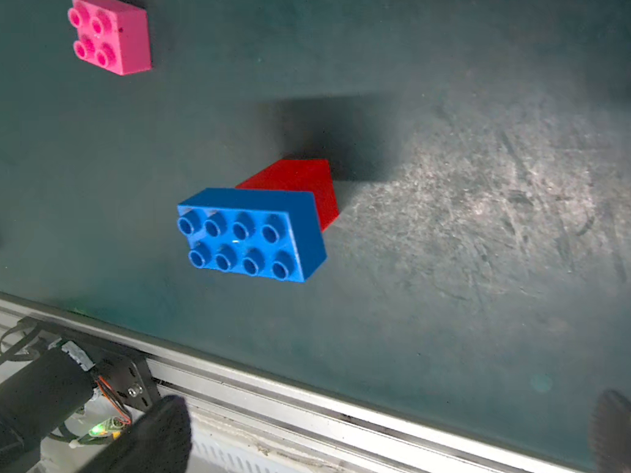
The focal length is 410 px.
Query: what is distance of the spot at pixel (396, 392) to the camera
(Unit: centimetres)
Result: 27.1 cm
Query: what is distance of the spot at pixel (19, 306) to the camera
(Unit: centimetres)
Result: 52.9 cm
Query: what is distance of the spot at pixel (532, 348) to the camera
(Unit: centimetres)
Result: 20.2 cm
Query: what is distance of the spot at pixel (578, 443) to the camera
(Unit: centimetres)
Result: 21.3 cm
Query: what is distance of the spot at pixel (450, 382) to the camera
(Unit: centimetres)
Result: 24.2 cm
Query: what is distance of the spot at pixel (34, 438) to the camera
(Unit: centimetres)
Result: 41.9 cm
Query: Work out how far the spot at pixel (255, 363) is from the camera's viewpoint. (Unit: centimetres)
Result: 34.2 cm
